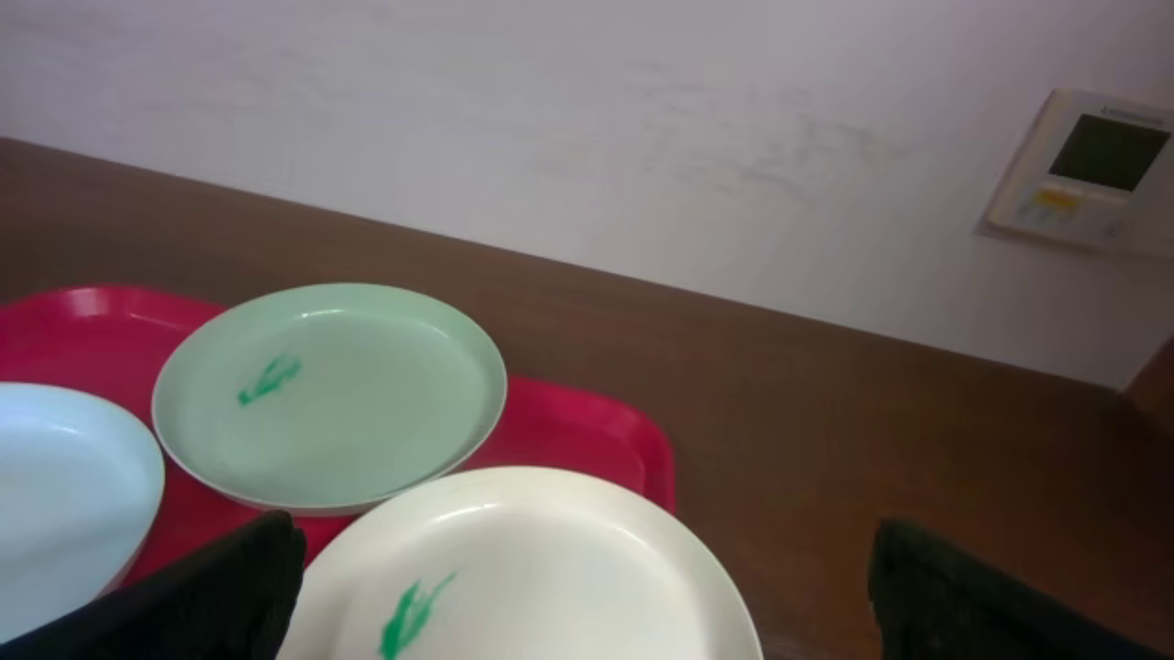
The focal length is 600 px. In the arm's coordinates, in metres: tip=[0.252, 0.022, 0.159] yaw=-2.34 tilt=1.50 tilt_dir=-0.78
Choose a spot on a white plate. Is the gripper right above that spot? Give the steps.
White plate: pixel (534, 569)
Where the gripper would land: below the picture
Offset right in the picture ≈ 0.008 m
Offset up in the picture ≈ 0.124 m
Picture right, in the arm's axes = (cos(yaw), sin(yaw)) = (cos(-2.34), sin(-2.34)) = (-0.696, -0.718)
Picture up, in the arm's axes = (-sin(yaw), cos(yaw)) = (0.718, -0.696)
Move = offset right × picture right + offset up × picture up = 0.008 × (-0.696, -0.718) + 0.124 × (0.718, -0.696) = (0.083, -0.092) m
New position = tip + move = (0.252, 0.022) + (0.083, -0.092) = (0.335, -0.070) m
Length of the move = √(0.083² + (-0.092)²) = 0.124 m
Lined up (within 0.02 m)? 0.124 ≥ 0.02, so no
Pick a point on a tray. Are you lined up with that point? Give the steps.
Tray: pixel (587, 442)
Where the gripper would land: below the picture
Offset right in the picture ≈ 0.036 m
Offset up in the picture ≈ 0.232 m
Picture right, in the arm's axes = (cos(yaw), sin(yaw)) = (cos(-2.34), sin(-2.34)) = (-0.696, -0.718)
Picture up, in the arm's axes = (-sin(yaw), cos(yaw)) = (0.718, -0.696)
Move = offset right × picture right + offset up × picture up = 0.036 × (-0.696, -0.718) + 0.232 × (0.718, -0.696) = (0.142, -0.187) m
New position = tip + move = (0.252, 0.022) + (0.142, -0.187) = (0.394, -0.165) m
Length of the move = √(0.142² + (-0.187)²) = 0.235 m
Lined up (within 0.02 m)? 0.235 ≥ 0.02, so no
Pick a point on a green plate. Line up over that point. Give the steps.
Green plate: pixel (331, 395)
Where the gripper would land: below the picture
Offset right in the picture ≈ -0.126 m
Offset up in the picture ≈ 0.230 m
Picture right, in the arm's axes = (cos(yaw), sin(yaw)) = (cos(-2.34), sin(-2.34)) = (-0.696, -0.718)
Picture up, in the arm's axes = (-sin(yaw), cos(yaw)) = (0.718, -0.696)
Move = offset right × picture right + offset up × picture up = -0.126 × (-0.696, -0.718) + 0.230 × (0.718, -0.696) = (0.253, -0.070) m
New position = tip + move = (0.252, 0.022) + (0.253, -0.070) = (0.505, -0.048) m
Length of the move = √(0.253² + (-0.070)²) = 0.263 m
Lined up already (within 0.02 m)? 0.263 ≥ 0.02, so no
